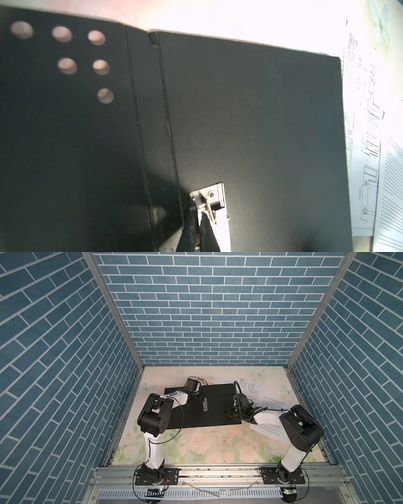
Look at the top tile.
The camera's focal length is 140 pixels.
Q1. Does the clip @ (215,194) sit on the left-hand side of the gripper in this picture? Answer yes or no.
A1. No.

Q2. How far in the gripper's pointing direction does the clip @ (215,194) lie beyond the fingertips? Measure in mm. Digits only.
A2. 17

